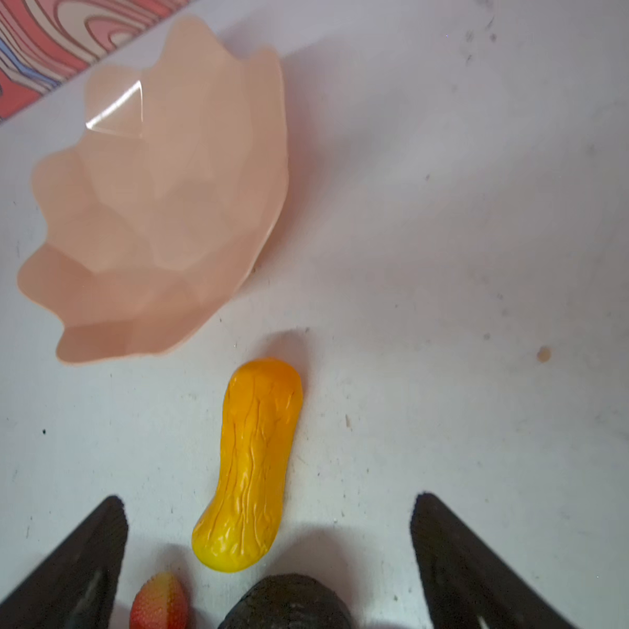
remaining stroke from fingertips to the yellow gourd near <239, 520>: 6.8 centimetres
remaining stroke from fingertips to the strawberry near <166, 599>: 6.4 centimetres
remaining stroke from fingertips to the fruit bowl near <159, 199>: 27.3 centimetres
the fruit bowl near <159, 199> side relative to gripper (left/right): Left
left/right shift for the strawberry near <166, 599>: Left 6.0 centimetres
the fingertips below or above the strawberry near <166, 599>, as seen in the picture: Above
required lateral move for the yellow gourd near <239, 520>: Left
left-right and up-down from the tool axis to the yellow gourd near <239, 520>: Left 1.2 centimetres, down 10.1 centimetres
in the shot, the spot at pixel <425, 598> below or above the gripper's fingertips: Below
